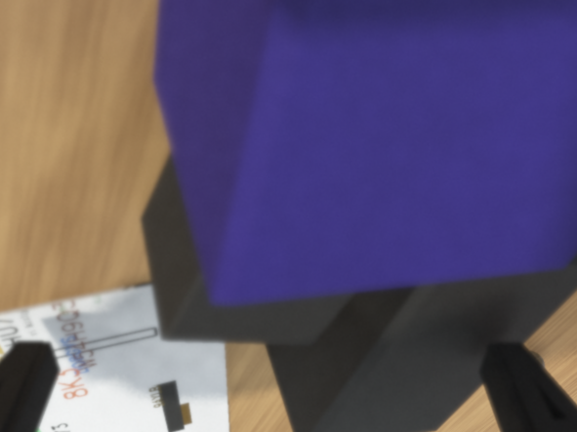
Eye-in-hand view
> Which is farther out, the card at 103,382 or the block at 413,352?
card
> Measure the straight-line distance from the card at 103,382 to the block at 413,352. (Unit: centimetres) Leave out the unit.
7.0
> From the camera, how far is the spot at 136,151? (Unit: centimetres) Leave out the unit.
8.4
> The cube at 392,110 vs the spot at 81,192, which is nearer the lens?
cube at 392,110
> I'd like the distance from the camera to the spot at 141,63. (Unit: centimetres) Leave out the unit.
7.4
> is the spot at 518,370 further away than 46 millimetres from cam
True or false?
True.
